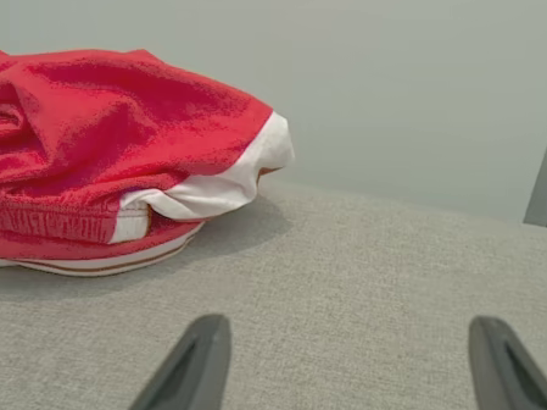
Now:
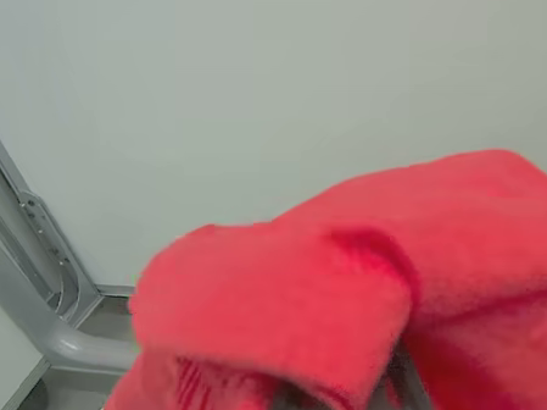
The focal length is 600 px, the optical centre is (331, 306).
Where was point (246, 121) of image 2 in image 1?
hidden
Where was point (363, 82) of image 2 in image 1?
hidden
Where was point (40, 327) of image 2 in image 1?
out of view
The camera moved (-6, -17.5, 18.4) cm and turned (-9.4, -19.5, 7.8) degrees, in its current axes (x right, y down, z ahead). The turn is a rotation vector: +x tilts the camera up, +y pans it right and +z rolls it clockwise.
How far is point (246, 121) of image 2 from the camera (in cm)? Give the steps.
Same point in image 1: hidden, so can't triangulate
Depth by eye ≈ 58.7 cm
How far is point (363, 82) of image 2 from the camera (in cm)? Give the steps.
Same point in image 1: hidden, so can't triangulate
Depth by eye ≈ 52.3 cm
